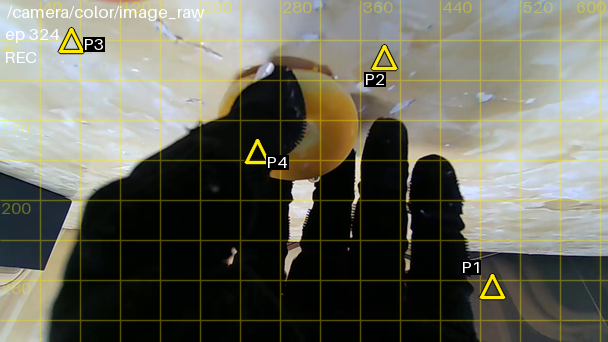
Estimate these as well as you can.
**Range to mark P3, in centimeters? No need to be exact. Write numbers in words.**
Nine centimetres

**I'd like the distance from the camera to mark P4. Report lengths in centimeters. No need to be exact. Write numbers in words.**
Seven centimetres

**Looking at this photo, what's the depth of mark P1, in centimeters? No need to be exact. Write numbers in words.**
Thirty-eight centimetres

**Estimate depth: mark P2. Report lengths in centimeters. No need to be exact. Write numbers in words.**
Nine centimetres

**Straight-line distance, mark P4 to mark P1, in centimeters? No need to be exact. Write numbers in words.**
Forty-six centimetres

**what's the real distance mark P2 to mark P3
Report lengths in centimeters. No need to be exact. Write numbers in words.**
Eleven centimetres

